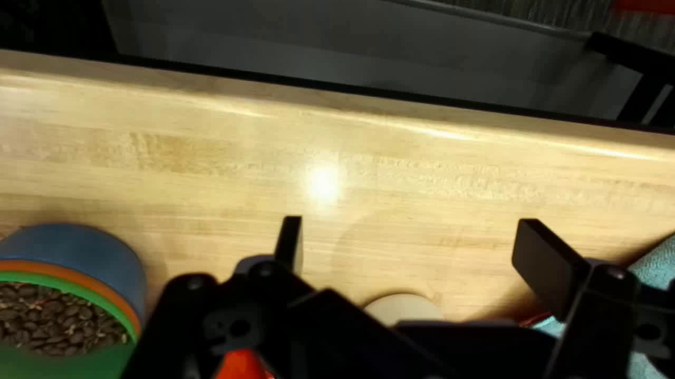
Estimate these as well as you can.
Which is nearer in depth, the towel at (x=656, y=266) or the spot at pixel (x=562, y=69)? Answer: towel at (x=656, y=266)
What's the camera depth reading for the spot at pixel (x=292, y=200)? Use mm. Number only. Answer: 268
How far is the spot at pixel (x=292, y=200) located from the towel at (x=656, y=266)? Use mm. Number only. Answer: 304
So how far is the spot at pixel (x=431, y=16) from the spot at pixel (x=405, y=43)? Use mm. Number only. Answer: 103
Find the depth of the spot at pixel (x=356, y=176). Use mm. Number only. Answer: 262
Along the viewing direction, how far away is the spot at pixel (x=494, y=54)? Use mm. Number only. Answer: 1226
